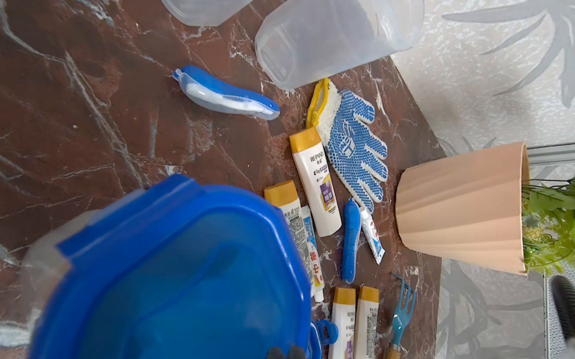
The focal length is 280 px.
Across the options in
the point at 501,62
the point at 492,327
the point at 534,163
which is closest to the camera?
the point at 501,62

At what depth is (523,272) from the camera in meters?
0.42

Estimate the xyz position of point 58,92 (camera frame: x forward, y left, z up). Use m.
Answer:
(0.174, 0.140, 0.050)

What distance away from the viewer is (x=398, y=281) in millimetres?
525

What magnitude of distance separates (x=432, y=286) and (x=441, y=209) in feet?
1.00

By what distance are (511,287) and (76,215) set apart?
0.88 m

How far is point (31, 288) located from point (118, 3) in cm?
18.3

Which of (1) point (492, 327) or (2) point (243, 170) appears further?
(1) point (492, 327)

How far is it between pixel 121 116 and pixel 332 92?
0.25 meters

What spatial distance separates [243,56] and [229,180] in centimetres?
11.7

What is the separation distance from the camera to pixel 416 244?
1.698 ft

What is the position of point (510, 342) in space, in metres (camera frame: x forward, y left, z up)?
(0.642, -0.522, -0.358)

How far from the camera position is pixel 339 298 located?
35.2 cm

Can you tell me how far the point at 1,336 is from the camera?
0.14m

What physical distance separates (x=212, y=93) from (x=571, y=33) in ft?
1.99

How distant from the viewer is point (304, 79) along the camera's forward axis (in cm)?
29.5

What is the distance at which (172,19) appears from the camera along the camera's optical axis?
0.23 m

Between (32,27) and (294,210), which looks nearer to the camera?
(32,27)

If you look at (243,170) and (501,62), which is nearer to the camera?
(243,170)

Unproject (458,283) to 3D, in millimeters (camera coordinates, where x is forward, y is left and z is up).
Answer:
(751, -463, -265)

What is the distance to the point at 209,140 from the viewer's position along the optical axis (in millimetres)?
250

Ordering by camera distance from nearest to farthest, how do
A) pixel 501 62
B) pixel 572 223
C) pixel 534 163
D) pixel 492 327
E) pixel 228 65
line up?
pixel 228 65 → pixel 572 223 → pixel 501 62 → pixel 492 327 → pixel 534 163

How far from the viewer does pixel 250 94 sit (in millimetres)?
269
